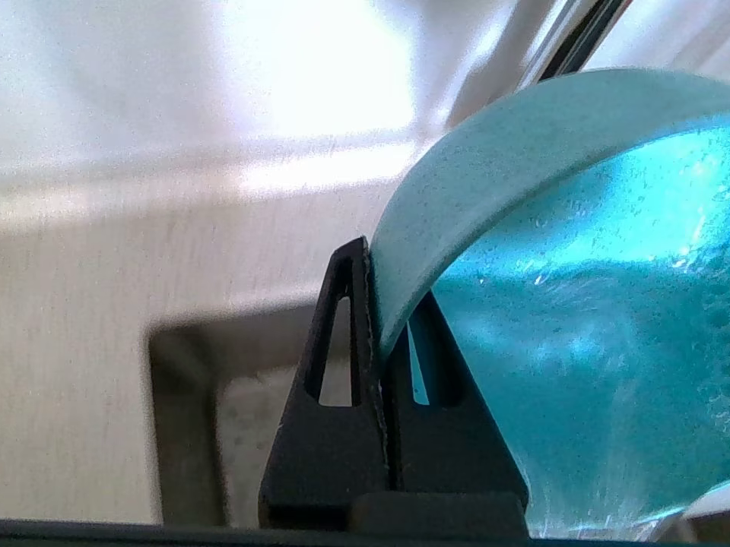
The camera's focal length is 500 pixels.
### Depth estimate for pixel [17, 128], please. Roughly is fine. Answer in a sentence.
Its depth is about 300 millimetres.

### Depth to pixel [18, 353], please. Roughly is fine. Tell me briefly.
321 millimetres from the camera.

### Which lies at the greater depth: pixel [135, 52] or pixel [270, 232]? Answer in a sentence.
The farther one is pixel [270, 232].

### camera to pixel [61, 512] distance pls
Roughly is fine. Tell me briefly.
286 millimetres or so.

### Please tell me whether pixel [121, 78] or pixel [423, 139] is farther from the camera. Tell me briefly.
Looks like pixel [423, 139].

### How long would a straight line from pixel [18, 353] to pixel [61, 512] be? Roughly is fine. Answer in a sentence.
The distance is about 112 millimetres.

